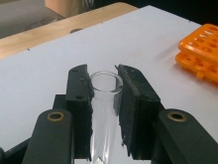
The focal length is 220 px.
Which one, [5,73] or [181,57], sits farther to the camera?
[181,57]

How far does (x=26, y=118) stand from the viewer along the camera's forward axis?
0.27 meters

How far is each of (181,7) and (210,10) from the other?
157 mm

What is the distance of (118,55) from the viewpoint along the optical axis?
41.0 cm

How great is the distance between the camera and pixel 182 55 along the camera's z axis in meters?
0.39

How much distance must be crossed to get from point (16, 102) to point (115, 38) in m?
0.26

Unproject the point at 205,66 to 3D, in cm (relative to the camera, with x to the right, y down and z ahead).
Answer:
(15.7, -2.6, 37.6)

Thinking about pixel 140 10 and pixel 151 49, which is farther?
pixel 140 10

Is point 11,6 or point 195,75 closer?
point 195,75

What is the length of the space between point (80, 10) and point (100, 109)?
1855 mm

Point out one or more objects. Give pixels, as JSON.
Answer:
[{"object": "clear glass test tube", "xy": [102, 125]}]

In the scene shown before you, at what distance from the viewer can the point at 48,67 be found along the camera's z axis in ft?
1.16

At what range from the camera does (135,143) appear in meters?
0.09

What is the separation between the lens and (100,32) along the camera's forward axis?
1.555 feet

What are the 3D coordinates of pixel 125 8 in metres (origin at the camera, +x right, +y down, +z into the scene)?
(0.047, -0.219, 0.648)

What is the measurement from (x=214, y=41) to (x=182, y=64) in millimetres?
72

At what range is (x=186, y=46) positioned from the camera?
1.217ft

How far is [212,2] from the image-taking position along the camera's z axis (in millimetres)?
1065
